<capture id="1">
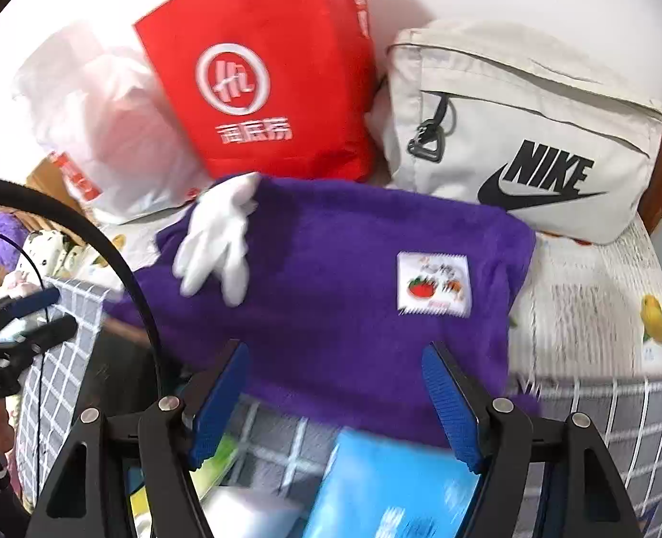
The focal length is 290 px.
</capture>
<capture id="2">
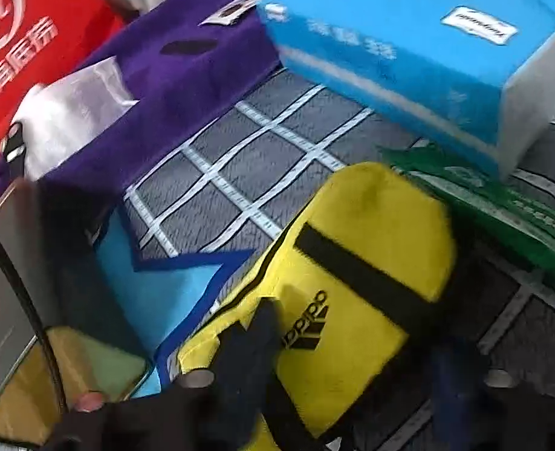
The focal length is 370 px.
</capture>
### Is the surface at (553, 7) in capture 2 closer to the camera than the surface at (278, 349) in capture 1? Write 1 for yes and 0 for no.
1

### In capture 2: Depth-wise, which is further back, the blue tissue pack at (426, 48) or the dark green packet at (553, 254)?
The blue tissue pack.

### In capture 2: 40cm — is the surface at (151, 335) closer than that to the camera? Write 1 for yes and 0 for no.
1

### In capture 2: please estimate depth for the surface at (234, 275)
16.0cm.

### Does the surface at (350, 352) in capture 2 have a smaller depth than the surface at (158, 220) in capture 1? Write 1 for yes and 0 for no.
1

